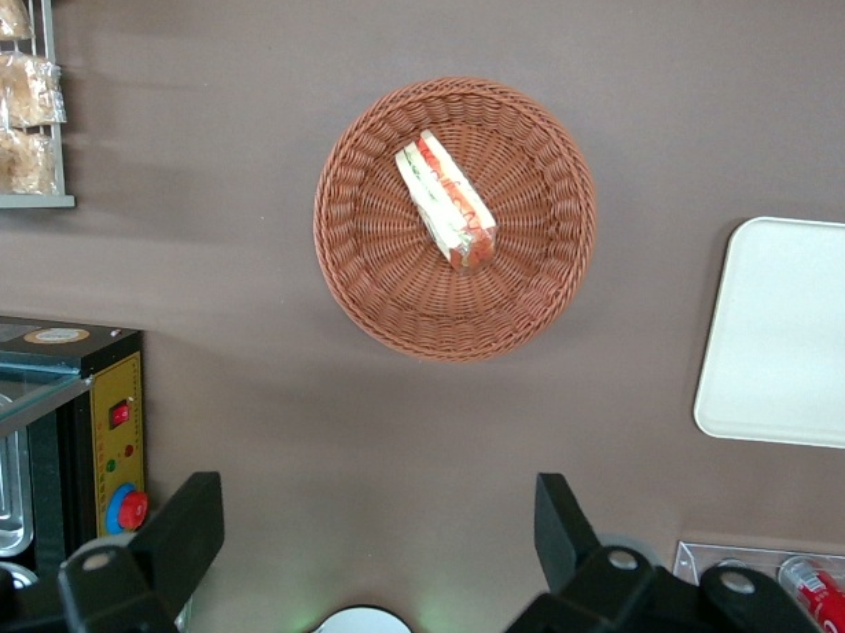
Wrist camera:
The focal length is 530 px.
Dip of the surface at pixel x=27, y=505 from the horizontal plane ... 22 deg
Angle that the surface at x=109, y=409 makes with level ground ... 89 deg
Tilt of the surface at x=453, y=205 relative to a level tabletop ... 43 deg
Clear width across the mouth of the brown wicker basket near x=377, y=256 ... 10.8 in
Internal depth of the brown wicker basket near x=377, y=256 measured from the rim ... 1.8 in
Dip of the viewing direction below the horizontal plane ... 77 deg
